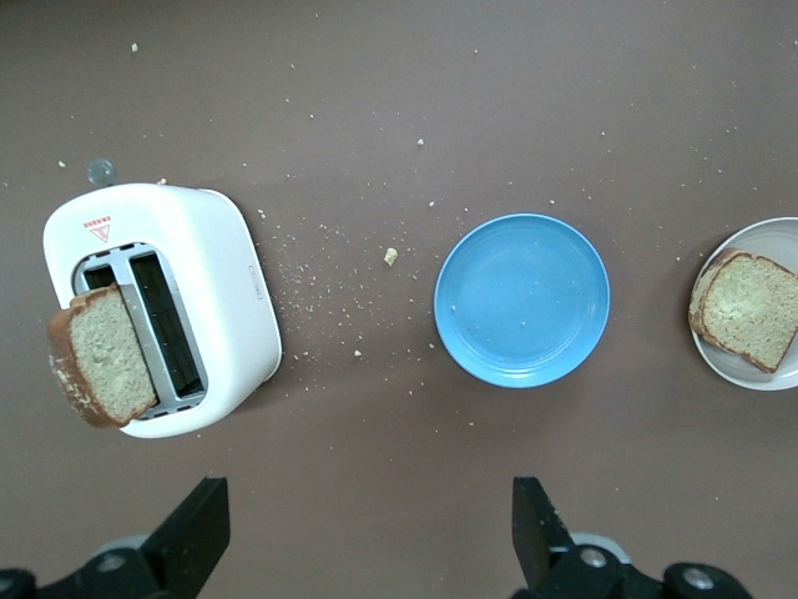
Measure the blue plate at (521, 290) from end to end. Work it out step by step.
True size ≈ 19.7 cm
Edges: (434, 300), (609, 300)
Size in the image = 609 − 434 = 175 px
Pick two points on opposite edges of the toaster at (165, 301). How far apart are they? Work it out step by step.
True size ≈ 21.3 cm
Edges: (127, 185), (206, 424)
Size in the image = √((206 − 127)² + (424 − 185)²) = 252 px
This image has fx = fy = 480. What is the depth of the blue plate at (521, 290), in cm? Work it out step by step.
Depth = focal length × true size ÷ size in the image = 480 × 19.7 ÷ 175 = 54.0 cm
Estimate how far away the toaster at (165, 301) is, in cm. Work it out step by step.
Depth = focal length × true size ÷ size in the image = 480 × 21.3 ÷ 252 = 40.6 cm
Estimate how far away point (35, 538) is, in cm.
62.0
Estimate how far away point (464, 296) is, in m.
0.557
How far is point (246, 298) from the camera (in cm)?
48.4
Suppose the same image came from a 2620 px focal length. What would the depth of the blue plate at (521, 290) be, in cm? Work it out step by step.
Depth = focal length × true size ÷ size in the image = 2620 × 19.7 ÷ 175 = 294.9 cm
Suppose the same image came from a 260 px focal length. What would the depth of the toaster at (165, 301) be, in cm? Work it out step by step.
Depth = focal length × true size ÷ size in the image = 260 × 21.3 ÷ 252 = 22.0 cm
